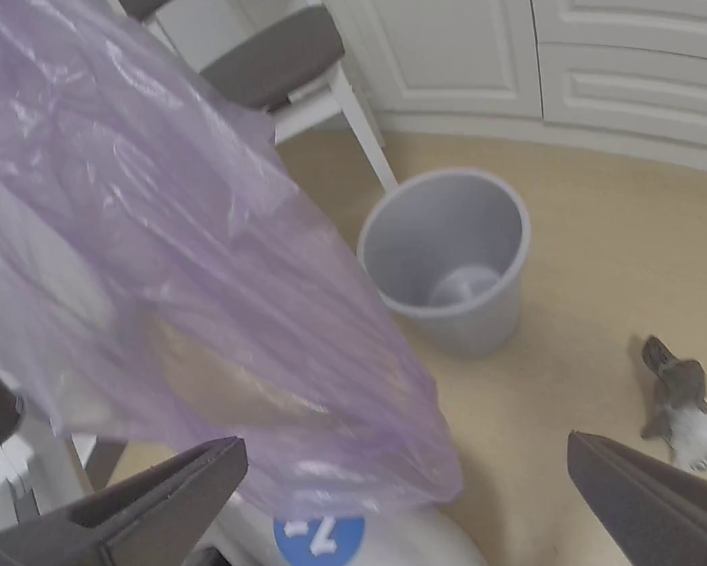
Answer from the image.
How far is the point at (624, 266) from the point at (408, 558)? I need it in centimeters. 56.6 cm
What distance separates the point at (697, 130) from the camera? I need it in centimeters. 43.5 cm
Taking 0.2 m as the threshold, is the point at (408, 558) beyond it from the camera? yes
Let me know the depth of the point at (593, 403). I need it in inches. 17.4 in
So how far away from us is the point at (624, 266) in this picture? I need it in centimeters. 50.7 cm
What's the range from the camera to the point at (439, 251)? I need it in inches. 23.6 in
